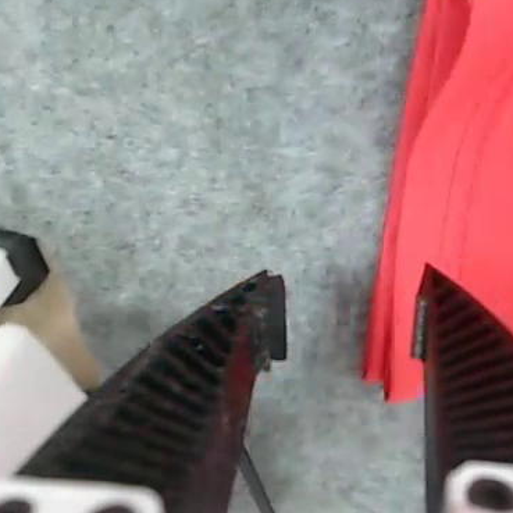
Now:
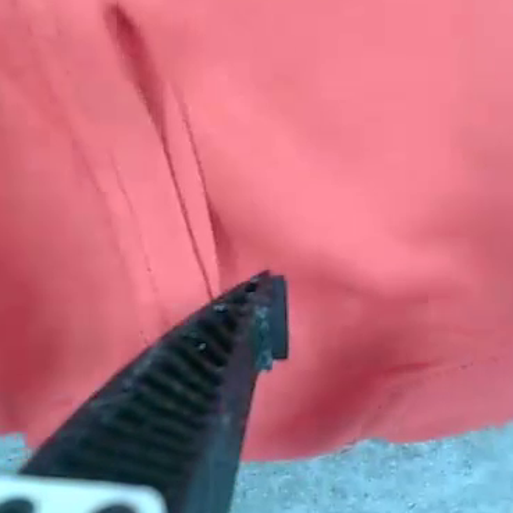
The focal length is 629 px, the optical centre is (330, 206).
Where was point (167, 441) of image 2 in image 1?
on the gripper
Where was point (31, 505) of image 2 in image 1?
on the gripper
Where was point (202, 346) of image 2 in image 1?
on the gripper
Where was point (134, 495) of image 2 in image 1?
on the gripper
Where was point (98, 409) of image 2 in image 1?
on the gripper
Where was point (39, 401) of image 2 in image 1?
out of view
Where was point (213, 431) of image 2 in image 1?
on the gripper
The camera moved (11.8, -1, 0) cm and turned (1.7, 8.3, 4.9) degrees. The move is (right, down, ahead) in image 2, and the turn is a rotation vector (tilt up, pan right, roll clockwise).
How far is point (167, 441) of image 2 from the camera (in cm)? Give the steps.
In image 1: it moves with the camera, so can't triangulate
Depth by eye ≈ 8.7 cm
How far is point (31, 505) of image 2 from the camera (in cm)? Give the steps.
In image 1: it moves with the camera, so can't triangulate
Depth by eye ≈ 7.3 cm
